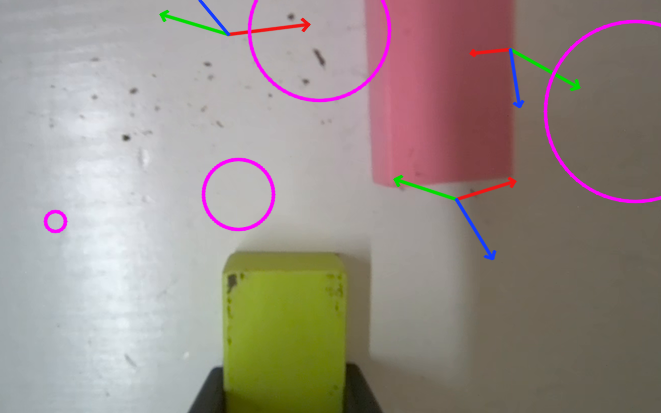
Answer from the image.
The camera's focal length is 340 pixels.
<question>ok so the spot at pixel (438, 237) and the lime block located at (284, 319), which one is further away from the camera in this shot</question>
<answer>spot at pixel (438, 237)</answer>
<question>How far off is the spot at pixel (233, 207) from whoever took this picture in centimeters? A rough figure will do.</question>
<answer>9</answer>
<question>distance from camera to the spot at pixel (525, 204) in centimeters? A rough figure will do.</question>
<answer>10</answer>
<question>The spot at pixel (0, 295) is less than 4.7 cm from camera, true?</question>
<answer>No</answer>
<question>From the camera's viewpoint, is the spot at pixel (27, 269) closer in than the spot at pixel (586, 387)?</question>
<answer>Yes</answer>
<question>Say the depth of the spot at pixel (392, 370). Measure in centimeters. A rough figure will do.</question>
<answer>10</answer>
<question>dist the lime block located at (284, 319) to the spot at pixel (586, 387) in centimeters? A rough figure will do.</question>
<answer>9</answer>
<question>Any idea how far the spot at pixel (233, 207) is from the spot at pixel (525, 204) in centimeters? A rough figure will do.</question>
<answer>8</answer>
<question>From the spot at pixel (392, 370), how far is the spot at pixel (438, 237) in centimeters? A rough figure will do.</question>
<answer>4</answer>
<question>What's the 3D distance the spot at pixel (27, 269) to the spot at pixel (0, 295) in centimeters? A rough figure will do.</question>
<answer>1</answer>
